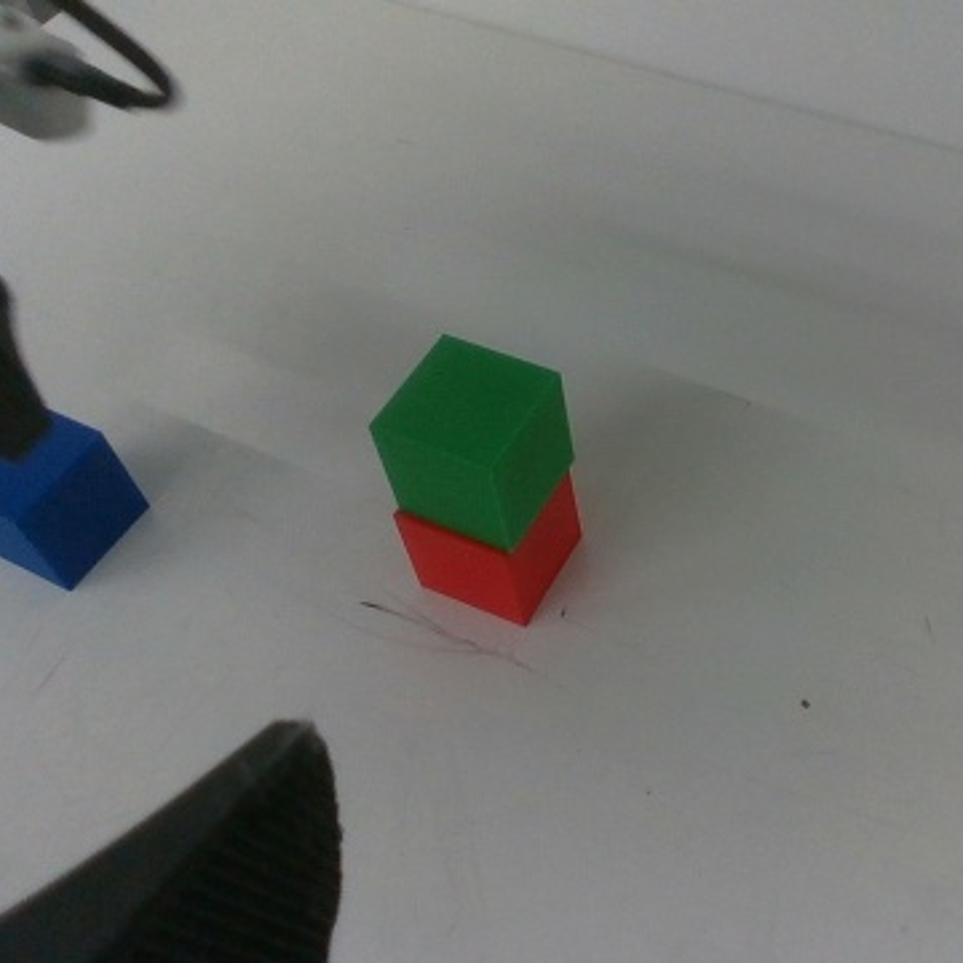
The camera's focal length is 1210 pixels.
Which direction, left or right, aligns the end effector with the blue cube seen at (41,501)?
It's left for the blue cube seen at (41,501).
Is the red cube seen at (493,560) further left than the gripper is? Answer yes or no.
Yes.
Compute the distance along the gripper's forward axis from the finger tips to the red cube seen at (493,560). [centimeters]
I'd say 31.2 cm.
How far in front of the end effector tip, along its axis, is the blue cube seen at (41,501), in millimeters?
342 mm or so.
